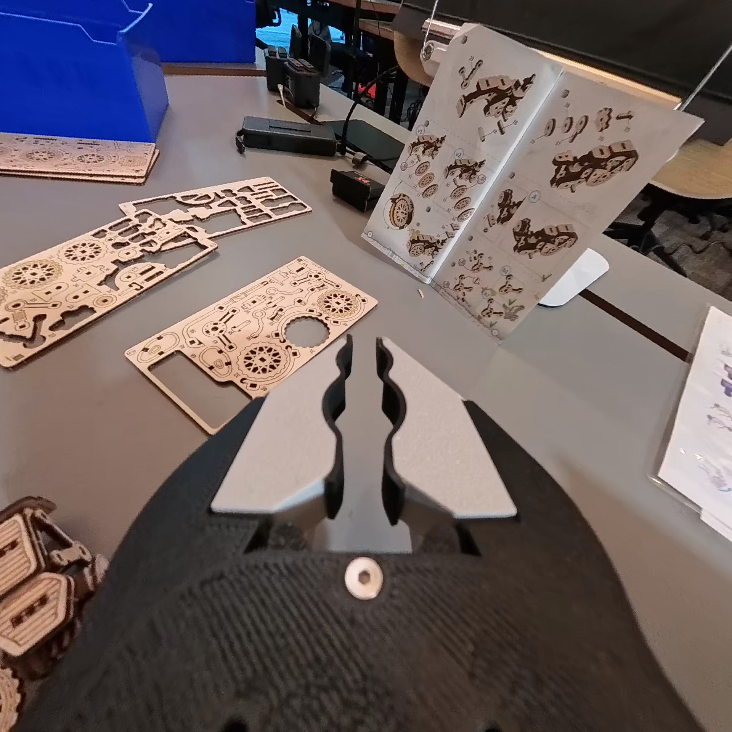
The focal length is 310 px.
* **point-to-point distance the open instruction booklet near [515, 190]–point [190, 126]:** 19 inches
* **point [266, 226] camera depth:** 12 inches
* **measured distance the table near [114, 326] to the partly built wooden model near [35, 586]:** 6 inches
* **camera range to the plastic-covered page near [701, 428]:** 9 inches
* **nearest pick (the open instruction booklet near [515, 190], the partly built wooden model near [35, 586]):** The partly built wooden model
